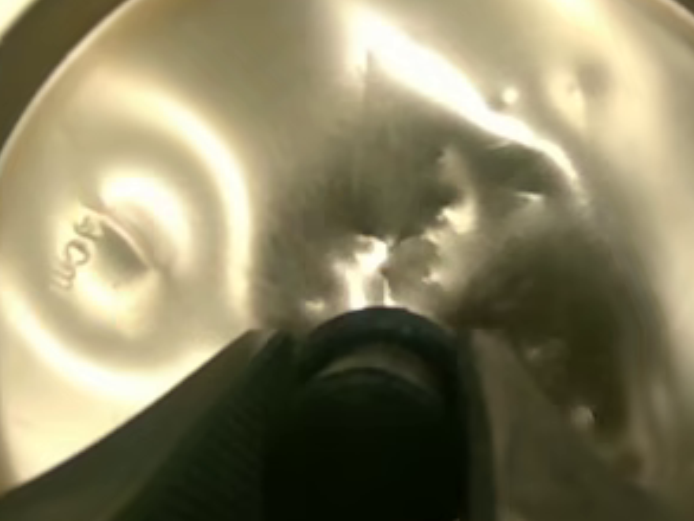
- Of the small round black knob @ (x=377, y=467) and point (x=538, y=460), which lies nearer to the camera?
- point (x=538, y=460)
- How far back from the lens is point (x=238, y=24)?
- 0.136 metres
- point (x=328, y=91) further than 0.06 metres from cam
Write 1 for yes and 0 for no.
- 1
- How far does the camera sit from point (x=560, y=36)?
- 0.128 metres
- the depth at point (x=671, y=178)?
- 0.129 metres
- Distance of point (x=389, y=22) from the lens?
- 0.132 metres
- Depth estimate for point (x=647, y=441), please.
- 0.137 metres
